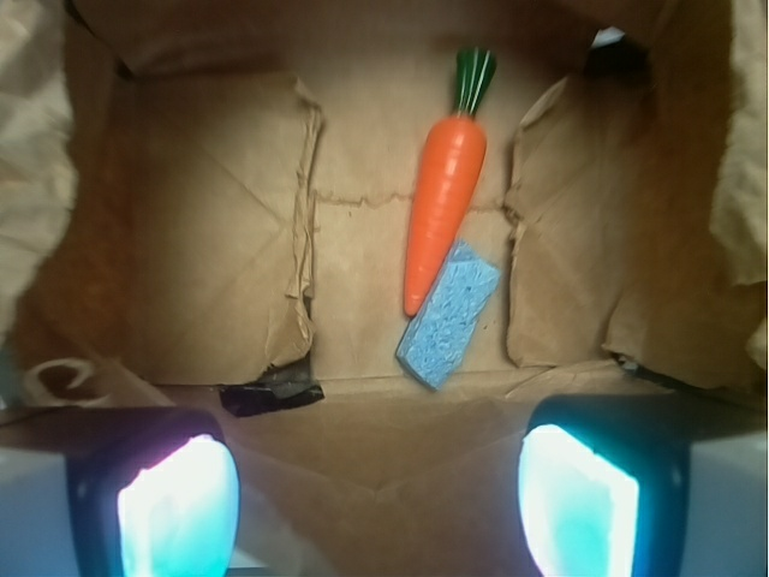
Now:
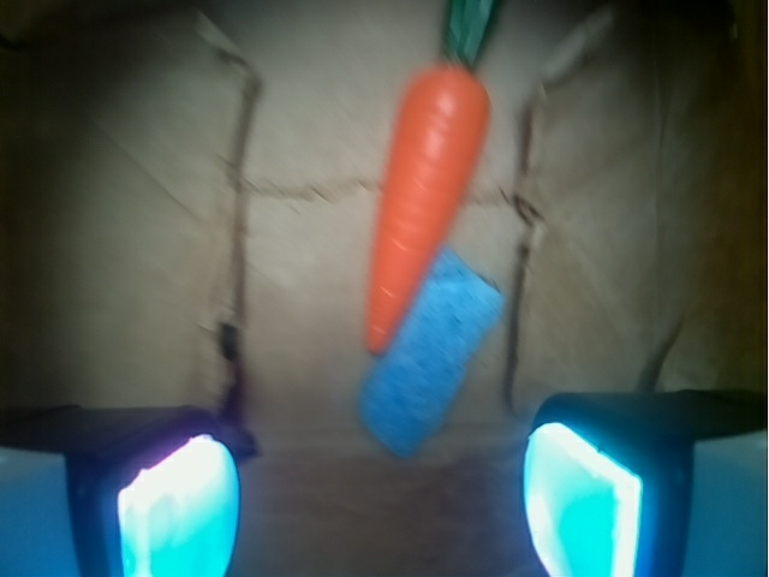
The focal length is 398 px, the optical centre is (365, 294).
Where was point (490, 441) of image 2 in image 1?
[492, 381]
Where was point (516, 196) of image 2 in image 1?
[503, 205]
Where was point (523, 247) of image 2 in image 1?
[510, 239]
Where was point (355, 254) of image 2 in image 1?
[393, 245]
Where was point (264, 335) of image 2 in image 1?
[328, 305]
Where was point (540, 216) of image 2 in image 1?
[520, 219]
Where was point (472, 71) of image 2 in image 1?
[473, 118]
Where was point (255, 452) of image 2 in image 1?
[320, 396]
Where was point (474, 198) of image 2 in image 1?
[475, 206]
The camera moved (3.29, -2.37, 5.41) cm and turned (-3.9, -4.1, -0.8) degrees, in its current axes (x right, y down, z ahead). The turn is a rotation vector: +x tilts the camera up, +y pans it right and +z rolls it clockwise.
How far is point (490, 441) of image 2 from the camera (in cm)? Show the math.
In image 1: (492, 381)
Lens distortion: small
With the camera's turn undone = (492, 381) rotated by (3.9, 4.1, 0.8) degrees = (521, 357)
Disparity in y = 357 − 441 = -84 px
Pixels from centre = 357 − 294 = 63 px
Depth = (focal length × move down − pixels from centre × move ahead) / disparity = (398 × (-2.37) − 63 × 5.41) / (-84) = (-943.26 − 340.83) / (-84) = -1284.09 / (-84) = 15.3 cm
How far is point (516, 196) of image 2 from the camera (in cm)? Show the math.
In image 1: (503, 205)
Lens distortion: small
With the camera's turn undone = (503, 205) rotated by (3.9, 4.1, 0.8) degrees = (540, 175)
Disparity in x = 540 − 516 = 24 px
Pixels from centre = 540 − 365 = 175 px
Depth = (focal length × move right − pixels from centre × move ahead) / disparity = (398 × 3.29 − 175 × 5.41) / 24 = (1309.42 − 946.75) / 24 = 362.67 / 24 = 15.1 cm
